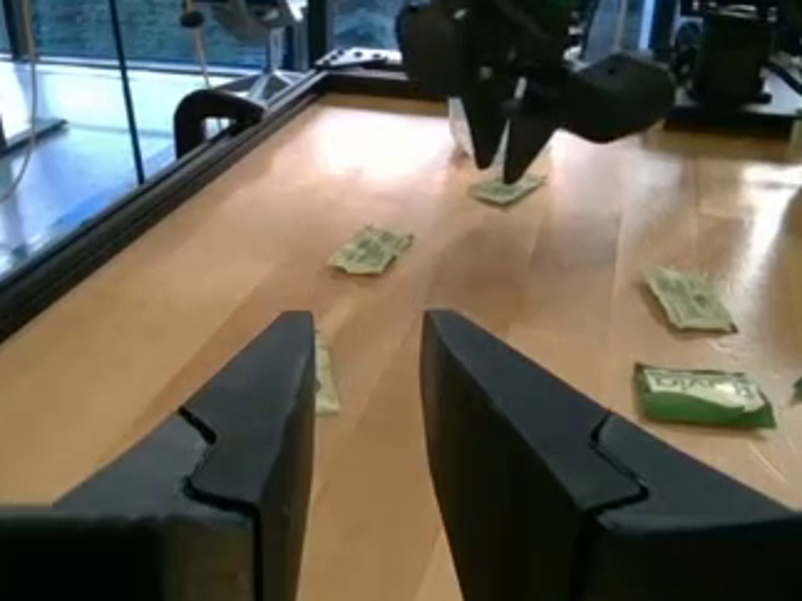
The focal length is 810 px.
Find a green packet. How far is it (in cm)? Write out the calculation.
Pixel: (691, 398)
Edges: (639, 392), (768, 401)
Apparent size = √((768 - 639)² + (401 - 392)²) = 129 px
Actual size ≈ 5.4 cm
Depth = focal length · actual size / apparent size = 810 · 5.4 / 129 = 33.9 cm
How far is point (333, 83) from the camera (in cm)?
80.3
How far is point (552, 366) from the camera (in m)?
0.386
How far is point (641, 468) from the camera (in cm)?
6.5
